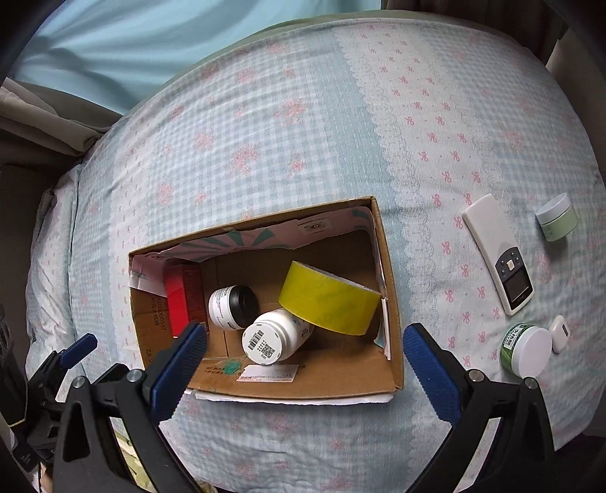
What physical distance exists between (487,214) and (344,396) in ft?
0.88

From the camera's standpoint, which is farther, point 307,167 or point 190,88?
point 190,88

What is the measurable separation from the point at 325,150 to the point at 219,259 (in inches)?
8.41

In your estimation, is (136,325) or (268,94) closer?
(136,325)

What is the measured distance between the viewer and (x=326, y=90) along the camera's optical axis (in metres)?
0.30

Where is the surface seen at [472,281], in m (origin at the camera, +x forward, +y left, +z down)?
(0.226, -0.207, 0.031)

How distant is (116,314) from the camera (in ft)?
1.36

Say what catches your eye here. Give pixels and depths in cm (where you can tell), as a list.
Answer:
- white remote [496, 254]: 21.6 cm
- red box [178, 307]: 28.8 cm
- small white case [559, 334]
- white bottle [275, 336]: 18.9 cm
- pale green jar [557, 222]
- yellow tape roll [330, 303]: 18.7 cm

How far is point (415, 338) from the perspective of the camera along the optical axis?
0.314ft

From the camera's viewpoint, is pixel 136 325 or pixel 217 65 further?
pixel 217 65

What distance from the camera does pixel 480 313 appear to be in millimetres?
218

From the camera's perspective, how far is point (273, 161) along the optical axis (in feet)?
1.03

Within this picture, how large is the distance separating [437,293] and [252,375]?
23.2 centimetres

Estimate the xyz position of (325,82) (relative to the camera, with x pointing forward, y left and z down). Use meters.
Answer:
(0.301, -0.037, -0.285)

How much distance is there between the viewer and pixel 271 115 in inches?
12.75

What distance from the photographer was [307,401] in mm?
169

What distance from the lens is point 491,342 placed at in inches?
8.16

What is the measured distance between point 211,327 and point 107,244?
1.380 feet
